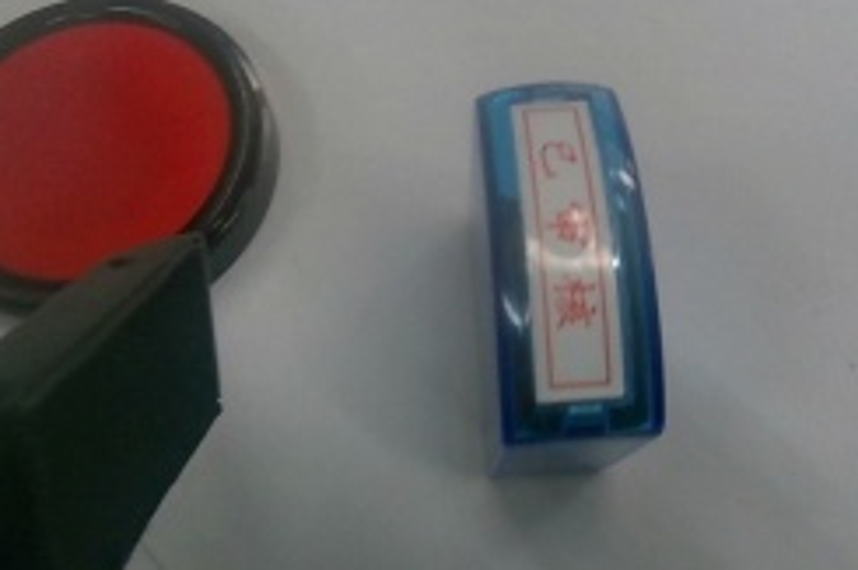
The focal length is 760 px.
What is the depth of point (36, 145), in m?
0.147
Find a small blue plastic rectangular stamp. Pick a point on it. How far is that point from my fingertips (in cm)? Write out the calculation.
Where the fingertips would meet: at (538, 267), depth: about 11.2 cm
Small blue plastic rectangular stamp: at (576, 379), depth: about 8.8 cm
Ahead = object depth - fingertip depth = 8.8 - 11.2 = -2.4 cm
Right of the fingertips: about 0.2 cm
Down from the fingertips: about 1.2 cm
Straight-line distance = sqrt(ahead^2 + right^2 + down^2) = sqrt((-2.4)^2 + 0.2^2 + 1.2^2) = 2.7 cm
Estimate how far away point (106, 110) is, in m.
0.150
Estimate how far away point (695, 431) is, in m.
0.139
